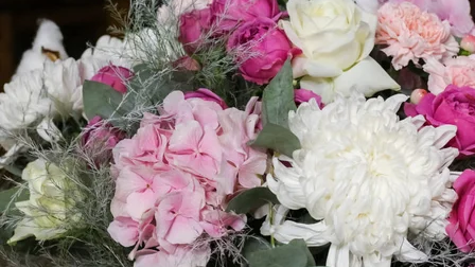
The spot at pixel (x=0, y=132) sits 88.4 cm from the camera.
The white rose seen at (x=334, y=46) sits 80.9 cm from the camera.
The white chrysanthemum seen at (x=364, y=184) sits 73.3 cm from the camera.
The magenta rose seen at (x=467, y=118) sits 78.4 cm from the camera.
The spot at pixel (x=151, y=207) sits 75.1 cm from the camera.
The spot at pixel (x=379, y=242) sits 73.0 cm from the camera.
